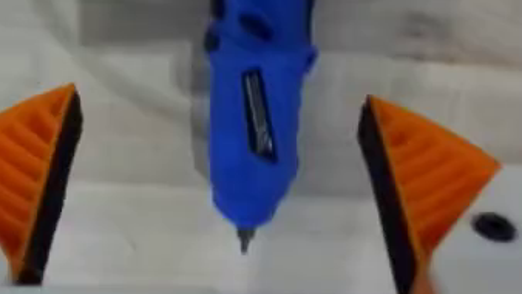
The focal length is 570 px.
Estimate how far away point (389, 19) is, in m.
0.299
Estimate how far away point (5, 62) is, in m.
0.300
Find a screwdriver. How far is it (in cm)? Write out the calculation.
Pixel: (255, 42)
Opposite edges: (207, 30), (311, 30)
Size in pixels = 311 - 207 = 104 px
Real size ≈ 4.8 cm
Distance from the camera = focal length * real size / size in pixels = 570 * 4.8 / 104 = 26.3 cm
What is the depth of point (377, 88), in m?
0.314
